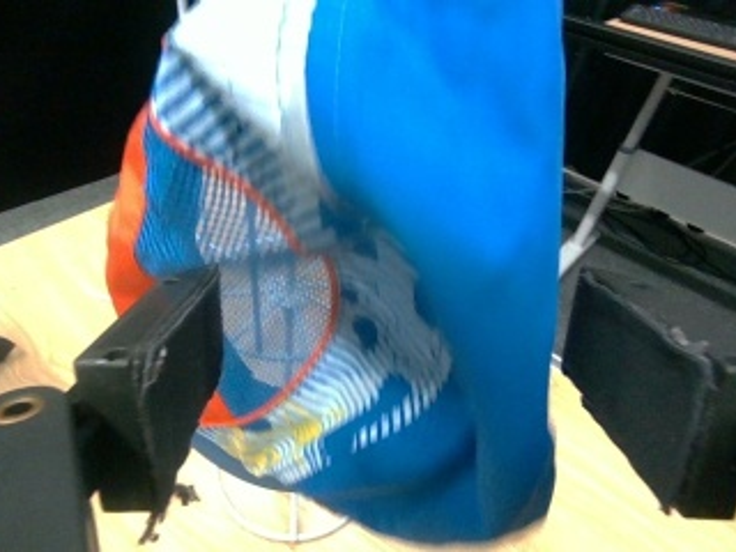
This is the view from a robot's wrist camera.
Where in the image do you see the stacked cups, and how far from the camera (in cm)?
Not visible
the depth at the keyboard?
116.7 cm
